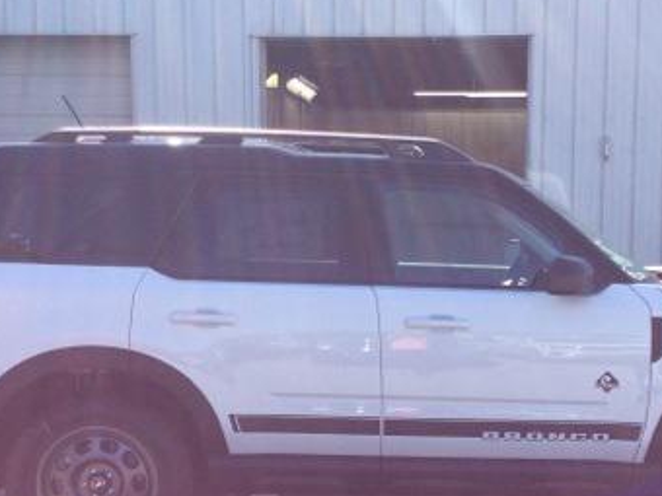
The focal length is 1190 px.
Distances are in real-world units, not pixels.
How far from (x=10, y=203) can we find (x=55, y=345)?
2.24ft

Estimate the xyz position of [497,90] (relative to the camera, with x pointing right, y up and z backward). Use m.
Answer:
(2.45, 2.32, -17.60)

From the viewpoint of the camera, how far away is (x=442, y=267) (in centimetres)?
534

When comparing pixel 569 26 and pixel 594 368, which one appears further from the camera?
pixel 569 26

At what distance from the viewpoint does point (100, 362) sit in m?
5.31

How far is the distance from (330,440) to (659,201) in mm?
7199

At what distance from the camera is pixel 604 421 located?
5143 millimetres

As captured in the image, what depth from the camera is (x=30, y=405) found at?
5.45 metres

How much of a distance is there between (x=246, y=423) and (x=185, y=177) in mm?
1147

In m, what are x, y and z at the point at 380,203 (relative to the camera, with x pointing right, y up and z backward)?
(0.23, 0.20, -5.44)

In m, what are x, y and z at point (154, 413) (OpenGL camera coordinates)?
(-0.79, -0.75, -5.40)

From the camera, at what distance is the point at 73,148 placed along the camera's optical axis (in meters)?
5.59

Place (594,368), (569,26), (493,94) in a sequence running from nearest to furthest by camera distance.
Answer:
(594,368) → (569,26) → (493,94)

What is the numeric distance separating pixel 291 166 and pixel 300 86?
11957mm

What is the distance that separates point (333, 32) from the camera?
12121 millimetres

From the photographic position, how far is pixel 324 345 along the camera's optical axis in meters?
5.21

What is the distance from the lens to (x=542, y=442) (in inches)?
204

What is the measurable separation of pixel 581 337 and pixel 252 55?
7704 mm

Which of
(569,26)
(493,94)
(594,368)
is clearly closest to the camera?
(594,368)

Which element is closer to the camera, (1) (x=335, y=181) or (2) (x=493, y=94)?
(1) (x=335, y=181)

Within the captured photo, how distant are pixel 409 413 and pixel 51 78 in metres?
8.55

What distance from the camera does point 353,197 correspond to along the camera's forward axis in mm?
5439
